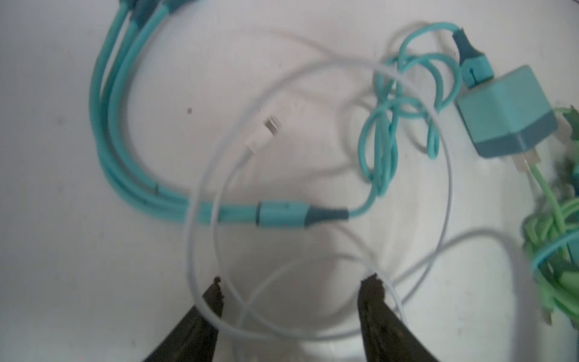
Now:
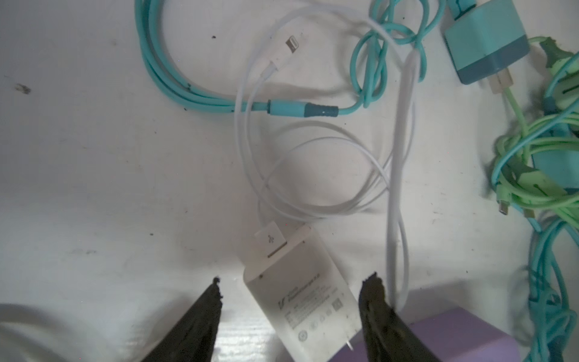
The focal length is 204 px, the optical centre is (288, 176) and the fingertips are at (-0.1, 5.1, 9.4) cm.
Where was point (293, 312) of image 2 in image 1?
out of view
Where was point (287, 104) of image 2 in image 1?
[282, 208]
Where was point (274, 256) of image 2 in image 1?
out of view
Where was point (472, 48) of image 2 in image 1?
[492, 122]
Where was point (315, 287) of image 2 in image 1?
out of view
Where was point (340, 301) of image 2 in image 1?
out of view
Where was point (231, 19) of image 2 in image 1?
[212, 90]
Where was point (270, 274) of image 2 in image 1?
out of view
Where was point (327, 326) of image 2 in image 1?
out of view
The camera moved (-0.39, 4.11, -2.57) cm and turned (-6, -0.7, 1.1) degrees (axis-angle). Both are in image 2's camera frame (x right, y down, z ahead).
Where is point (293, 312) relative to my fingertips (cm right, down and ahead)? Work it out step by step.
Match in image 1: out of view, so can't triangulate
Estimated depth ≈ 10.9 cm
Right of the camera ≈ 0.3 cm
Down from the camera ≈ 6.8 cm
Offset = (right, down, depth) − fingertips = (0.3, 6.8, 10.9) − (-0.1, 5.1, 9.4) = (0.4, 1.7, 1.5) cm
Would closing now pinch that exact spot? no
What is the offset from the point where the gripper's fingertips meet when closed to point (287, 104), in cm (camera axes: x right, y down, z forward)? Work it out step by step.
Match in image 1: (282, 208)
Lens distortion: small
Without the rotation = (282, 208) rotated by (6, 0.7, -1.1) degrees = (285, 186)
Parallax in y = 186 − 104 = 82 px
Pixels from centre = 186 − 176 = 10 px
Depth = (focal length × move down − pixels from centre × move ahead) ÷ parallax = (204 × 4.11 − 10 × (-2.57)) ÷ 82 = (838.44 − (-25.7)) ÷ 82 = 864.14 ÷ 82 = 10.5 cm
Right of the camera ≈ -0.1 cm
Down from the camera ≈ -3.5 cm
Offset = (right, down, depth) − fingertips = (-0.1, -3.5, 10.5) − (-0.1, 5.1, 9.4) = (0.0, -8.6, 1.1) cm
Would closing now pinch that exact spot? no
